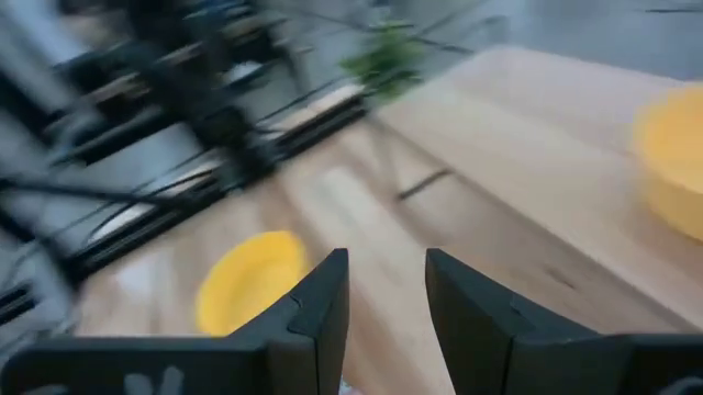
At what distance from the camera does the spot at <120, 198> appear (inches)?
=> Approx. 23.9in
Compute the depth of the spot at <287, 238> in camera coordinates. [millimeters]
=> Approx. 366mm
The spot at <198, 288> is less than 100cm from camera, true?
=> Yes
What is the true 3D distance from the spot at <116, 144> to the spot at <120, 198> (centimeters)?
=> Approx. 56.1cm
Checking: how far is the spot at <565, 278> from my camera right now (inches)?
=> Approx. 14.3in
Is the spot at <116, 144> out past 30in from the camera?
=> Yes
